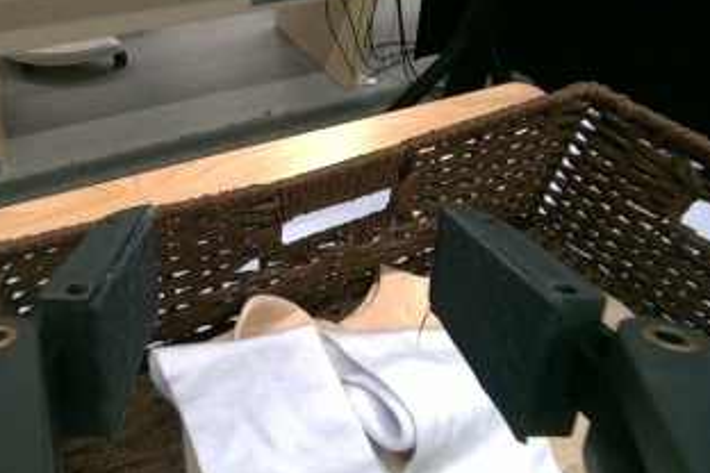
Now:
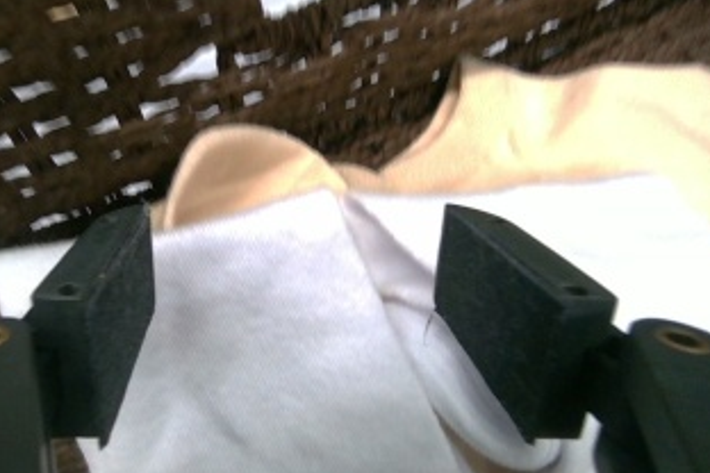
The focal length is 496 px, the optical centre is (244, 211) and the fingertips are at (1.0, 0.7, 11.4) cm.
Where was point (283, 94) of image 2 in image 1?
[288, 280]
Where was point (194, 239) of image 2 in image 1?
[251, 343]
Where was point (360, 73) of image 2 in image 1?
[326, 271]
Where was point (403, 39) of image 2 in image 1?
[347, 256]
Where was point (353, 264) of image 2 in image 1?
[326, 361]
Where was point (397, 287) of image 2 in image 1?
[347, 375]
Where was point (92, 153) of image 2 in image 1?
[196, 304]
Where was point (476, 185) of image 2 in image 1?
[389, 331]
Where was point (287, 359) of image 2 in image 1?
[295, 403]
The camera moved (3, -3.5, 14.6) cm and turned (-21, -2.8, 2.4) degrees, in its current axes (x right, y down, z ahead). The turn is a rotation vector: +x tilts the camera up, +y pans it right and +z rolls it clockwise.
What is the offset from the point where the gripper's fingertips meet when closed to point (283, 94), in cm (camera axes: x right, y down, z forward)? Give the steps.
In image 1: (288, 280)
Lens distortion: small
With the camera's turn undone = (288, 280) rotated by (21, 2.8, -2.4) degrees = (313, 93)
Shift in x = 313 - 283 = 30 px
Pixels from centre = 313 - 244 = 69 px
Depth = (focal length * move right - pixels from centre * move ahead) / shift = (496 * 3 - 69 * 14.6) / 30 = (1488 - 1007.4) / 30 = 480.6 / 30 = 16.0 cm
Right of the camera = (x - centre x) * depth / focal length = (283 - 244) * 16.0 / 496 = 1.3 cm
Down from the camera = (y - centre y) * depth / focal length = (94 - 211) * 16.0 / 496 = -3.8 cm
Offset = (right, down, depth) - fingertips = (1.3, -3.8, 16.0) - (1.0, 0.7, 11.4) = (0.3, -4.5, 4.6) cm
Between the fingers? no
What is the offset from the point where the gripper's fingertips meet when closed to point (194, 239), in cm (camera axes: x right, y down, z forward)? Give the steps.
In image 1: (251, 343)
Lens distortion: small
With the camera's turn undone = (251, 343) rotated by (21, 2.8, -2.4) degrees = (277, 157)
Shift in x = 277 - 194 = 83 px
Pixels from centre = 277 - 244 = 33 px
Depth = (focal length * move right - pixels from centre * move ahead) / shift = (496 * 3 - 33 * 14.6) / 83 = (1488 - 481.8) / 83 = 1006.2 / 83 = 12.1 cm
Right of the camera = (x - centre x) * depth / focal length = (194 - 244) * 12.1 / 496 = -1.2 cm
Down from the camera = (y - centre y) * depth / focal length = (239 - 211) * 12.1 / 496 = 0.7 cm
Offset = (right, down, depth) - fingertips = (-1.2, 0.7, 12.1) - (1.0, 0.7, 11.4) = (-2.2, 0.0, 0.7) cm
Between the fingers? maybe
